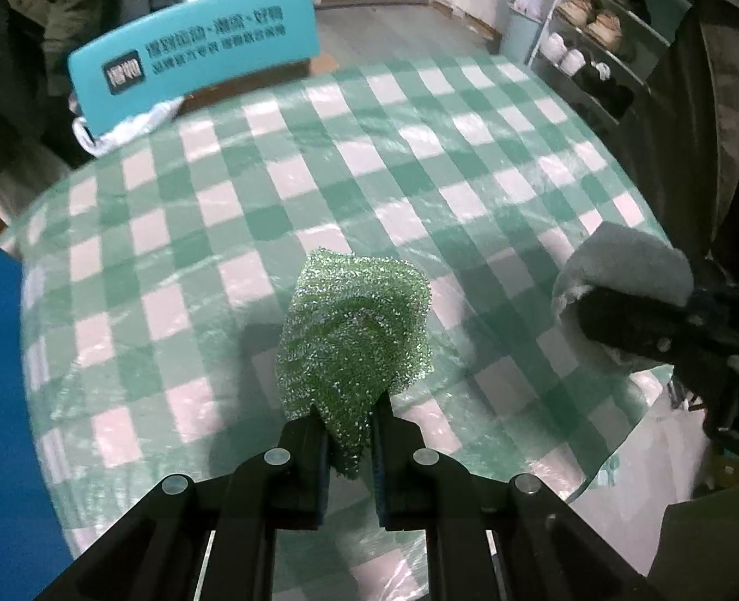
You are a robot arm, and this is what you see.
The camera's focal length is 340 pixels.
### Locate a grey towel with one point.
(627, 271)

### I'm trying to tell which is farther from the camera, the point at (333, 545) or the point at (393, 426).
the point at (333, 545)

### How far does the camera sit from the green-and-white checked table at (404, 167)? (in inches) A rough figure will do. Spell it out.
ten inches

